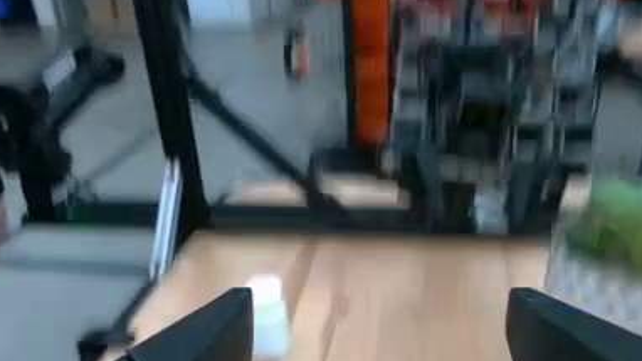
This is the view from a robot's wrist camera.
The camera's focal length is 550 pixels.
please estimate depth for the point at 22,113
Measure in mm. 731
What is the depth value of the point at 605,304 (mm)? 426
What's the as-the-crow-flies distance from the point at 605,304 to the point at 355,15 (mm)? 2131
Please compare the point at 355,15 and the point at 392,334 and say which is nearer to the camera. point at 392,334
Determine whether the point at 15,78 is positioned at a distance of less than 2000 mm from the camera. Yes
